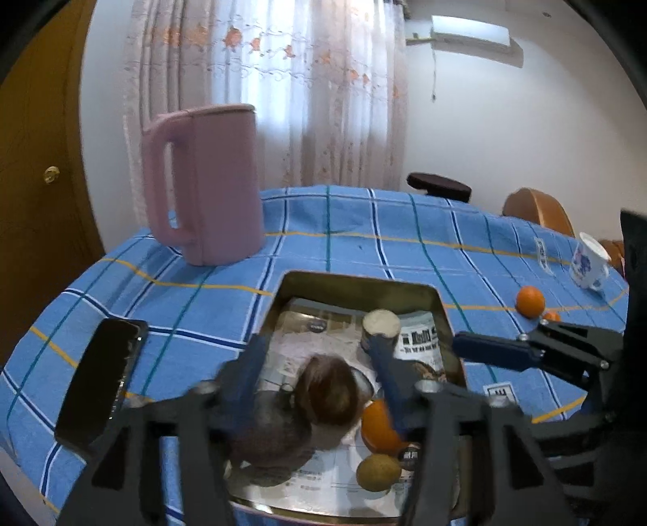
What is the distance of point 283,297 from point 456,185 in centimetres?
220.6

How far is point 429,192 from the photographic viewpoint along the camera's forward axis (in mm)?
1880

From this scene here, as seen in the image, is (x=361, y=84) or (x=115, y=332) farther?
(x=361, y=84)

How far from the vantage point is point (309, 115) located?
1.18 meters

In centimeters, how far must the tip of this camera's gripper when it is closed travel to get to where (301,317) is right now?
11.1

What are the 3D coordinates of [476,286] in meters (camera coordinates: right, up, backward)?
(0.223, -0.013, -0.294)

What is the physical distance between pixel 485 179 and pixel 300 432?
2.69 metres

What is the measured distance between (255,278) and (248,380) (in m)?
0.22

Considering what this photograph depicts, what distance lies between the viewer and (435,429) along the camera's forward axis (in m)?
0.06

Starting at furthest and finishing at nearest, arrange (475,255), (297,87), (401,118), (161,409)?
(401,118) > (297,87) > (475,255) > (161,409)

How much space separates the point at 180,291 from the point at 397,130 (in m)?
2.42

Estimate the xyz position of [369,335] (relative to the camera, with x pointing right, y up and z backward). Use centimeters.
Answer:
(4.3, -4.7, -19.4)

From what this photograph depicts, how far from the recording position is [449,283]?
0.30 meters

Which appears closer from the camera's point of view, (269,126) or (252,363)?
(252,363)

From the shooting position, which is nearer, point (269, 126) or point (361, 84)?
point (269, 126)

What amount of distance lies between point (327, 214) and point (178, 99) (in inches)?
29.38

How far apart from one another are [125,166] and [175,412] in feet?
2.81

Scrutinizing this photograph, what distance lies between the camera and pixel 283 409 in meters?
0.12

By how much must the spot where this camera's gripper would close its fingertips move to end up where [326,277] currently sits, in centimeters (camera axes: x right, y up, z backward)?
(1.0, 3.4, -10.3)

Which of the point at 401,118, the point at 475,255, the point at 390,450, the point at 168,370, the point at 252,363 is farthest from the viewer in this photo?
the point at 401,118

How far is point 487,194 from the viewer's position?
1.97 meters

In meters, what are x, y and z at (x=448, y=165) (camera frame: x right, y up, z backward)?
(1.341, 1.135, -2.077)

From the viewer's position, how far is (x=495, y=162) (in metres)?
1.77

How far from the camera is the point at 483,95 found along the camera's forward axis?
147.7cm

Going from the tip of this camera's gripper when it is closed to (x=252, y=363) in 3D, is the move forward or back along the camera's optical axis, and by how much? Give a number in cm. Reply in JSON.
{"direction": "back", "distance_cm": 4.1}

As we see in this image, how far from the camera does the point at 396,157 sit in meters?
2.15

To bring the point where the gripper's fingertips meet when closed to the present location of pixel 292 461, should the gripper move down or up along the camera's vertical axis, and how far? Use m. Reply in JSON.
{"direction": "down", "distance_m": 0.072}
